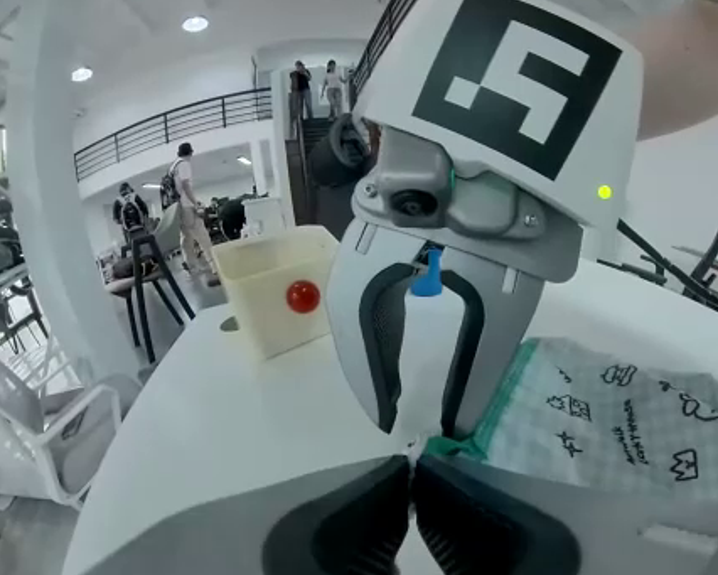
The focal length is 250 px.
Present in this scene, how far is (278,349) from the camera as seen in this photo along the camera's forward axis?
24.7cm

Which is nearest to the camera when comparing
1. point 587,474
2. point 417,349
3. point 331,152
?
point 587,474

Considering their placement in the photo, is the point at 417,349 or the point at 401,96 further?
the point at 417,349

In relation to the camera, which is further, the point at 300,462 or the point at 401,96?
the point at 300,462

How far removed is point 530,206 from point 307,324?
0.22 meters

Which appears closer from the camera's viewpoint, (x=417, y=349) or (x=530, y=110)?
(x=530, y=110)

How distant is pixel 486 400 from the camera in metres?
0.12

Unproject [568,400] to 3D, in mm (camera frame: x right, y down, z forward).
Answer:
(133, 69, 117)

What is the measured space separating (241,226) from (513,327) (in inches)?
126.32

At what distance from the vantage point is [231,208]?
112.14 inches

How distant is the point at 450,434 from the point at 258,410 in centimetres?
14.5

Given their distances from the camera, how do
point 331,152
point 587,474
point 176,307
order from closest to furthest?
1. point 587,474
2. point 331,152
3. point 176,307

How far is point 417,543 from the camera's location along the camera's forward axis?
77 mm

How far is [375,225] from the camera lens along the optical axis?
0.435 feet

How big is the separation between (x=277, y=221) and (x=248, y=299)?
9.228 ft

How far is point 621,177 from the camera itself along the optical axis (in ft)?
0.24

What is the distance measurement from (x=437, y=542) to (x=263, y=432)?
0.14 m

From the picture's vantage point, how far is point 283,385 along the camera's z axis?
0.21 metres

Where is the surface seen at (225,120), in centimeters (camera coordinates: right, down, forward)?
(-237.7, -293.4, 399.6)

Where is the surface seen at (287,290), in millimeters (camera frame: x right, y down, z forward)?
(-67, 2, 239)

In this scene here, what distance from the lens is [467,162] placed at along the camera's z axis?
0.349ft

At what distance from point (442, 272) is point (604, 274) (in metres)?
0.50

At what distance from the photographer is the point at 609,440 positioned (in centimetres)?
8.3
